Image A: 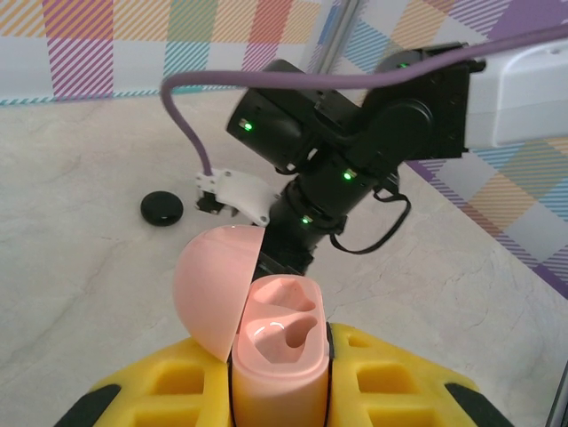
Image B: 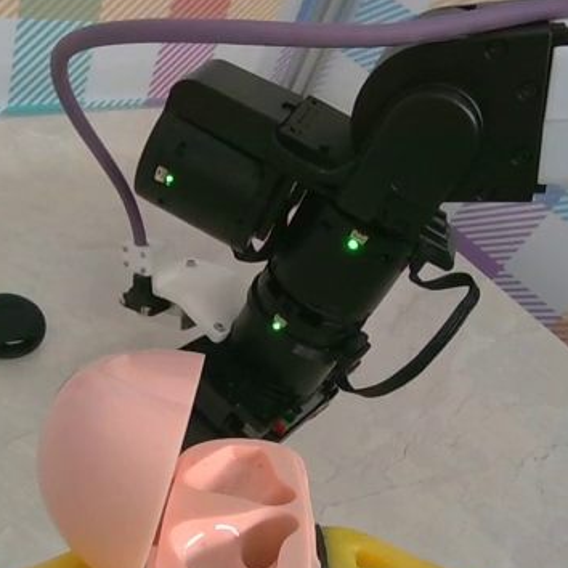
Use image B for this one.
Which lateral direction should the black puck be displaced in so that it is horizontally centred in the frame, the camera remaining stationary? right
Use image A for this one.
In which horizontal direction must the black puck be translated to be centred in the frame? right
